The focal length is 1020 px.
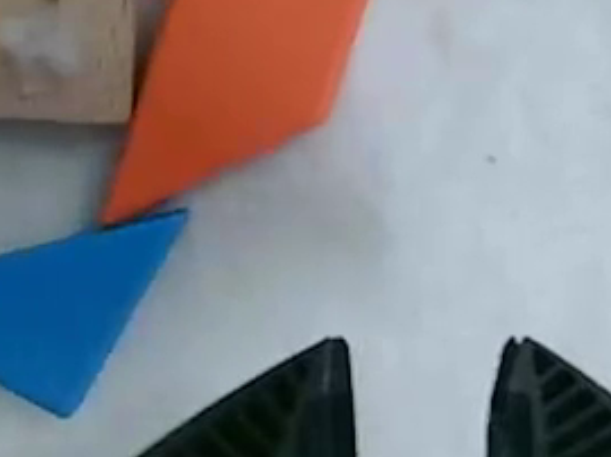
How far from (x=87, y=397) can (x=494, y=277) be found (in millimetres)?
66

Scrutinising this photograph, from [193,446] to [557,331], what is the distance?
0.243ft

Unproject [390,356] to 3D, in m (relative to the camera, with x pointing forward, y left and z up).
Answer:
(0.160, -0.013, -0.020)

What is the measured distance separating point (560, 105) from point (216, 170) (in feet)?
0.175

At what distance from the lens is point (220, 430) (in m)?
0.109

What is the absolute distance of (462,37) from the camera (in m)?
0.154

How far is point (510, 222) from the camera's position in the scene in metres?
0.157

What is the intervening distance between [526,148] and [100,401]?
0.251ft

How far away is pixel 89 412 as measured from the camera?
0.162 m

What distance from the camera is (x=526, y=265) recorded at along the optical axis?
0.519 feet

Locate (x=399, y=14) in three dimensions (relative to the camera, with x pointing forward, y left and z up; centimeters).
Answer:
(15.3, -1.4, 3.2)

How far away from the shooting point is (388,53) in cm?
15.4

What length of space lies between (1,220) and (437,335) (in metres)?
0.069

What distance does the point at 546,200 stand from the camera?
15.7 centimetres

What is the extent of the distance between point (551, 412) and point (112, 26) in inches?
3.25

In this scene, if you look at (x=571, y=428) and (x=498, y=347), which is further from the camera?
(x=498, y=347)

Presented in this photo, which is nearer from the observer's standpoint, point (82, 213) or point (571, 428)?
point (571, 428)

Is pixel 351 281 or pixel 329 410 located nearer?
pixel 329 410

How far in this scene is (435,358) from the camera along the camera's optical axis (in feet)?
0.526

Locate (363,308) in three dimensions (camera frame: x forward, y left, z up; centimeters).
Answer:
(15.9, -0.9, -1.2)

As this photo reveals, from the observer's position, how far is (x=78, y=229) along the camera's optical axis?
15.7cm
